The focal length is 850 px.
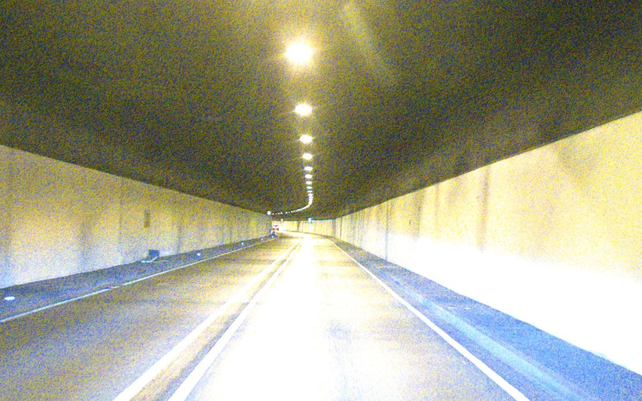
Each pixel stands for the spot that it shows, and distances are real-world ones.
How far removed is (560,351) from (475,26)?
6.13m

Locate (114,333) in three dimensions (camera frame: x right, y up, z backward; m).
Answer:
(-3.02, -1.86, -12.56)

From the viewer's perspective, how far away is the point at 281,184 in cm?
6812

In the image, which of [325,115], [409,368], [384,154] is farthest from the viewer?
[384,154]

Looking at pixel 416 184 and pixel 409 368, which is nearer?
pixel 409 368

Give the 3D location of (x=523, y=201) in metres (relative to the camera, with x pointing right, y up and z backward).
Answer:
(3.36, -0.01, -14.06)

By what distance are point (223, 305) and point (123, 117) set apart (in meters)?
11.3

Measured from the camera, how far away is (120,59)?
718 inches

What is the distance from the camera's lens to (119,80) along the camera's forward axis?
20.9m

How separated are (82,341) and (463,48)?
8.89m

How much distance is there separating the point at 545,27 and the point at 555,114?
5.09 ft

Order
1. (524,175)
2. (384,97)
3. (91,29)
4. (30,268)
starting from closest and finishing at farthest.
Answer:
(524,175), (91,29), (30,268), (384,97)

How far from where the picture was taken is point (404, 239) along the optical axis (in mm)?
31924

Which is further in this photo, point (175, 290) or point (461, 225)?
point (175, 290)

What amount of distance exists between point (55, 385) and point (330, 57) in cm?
961

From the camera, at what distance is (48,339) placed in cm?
1183

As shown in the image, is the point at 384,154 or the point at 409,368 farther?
the point at 384,154

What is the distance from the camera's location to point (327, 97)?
21556mm

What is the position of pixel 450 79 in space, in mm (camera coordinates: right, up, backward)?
(2997, 2658, -19697)

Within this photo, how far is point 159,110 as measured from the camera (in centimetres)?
2602

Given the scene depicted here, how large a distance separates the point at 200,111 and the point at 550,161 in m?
15.3

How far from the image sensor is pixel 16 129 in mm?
17514

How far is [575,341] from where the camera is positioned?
35.3 feet
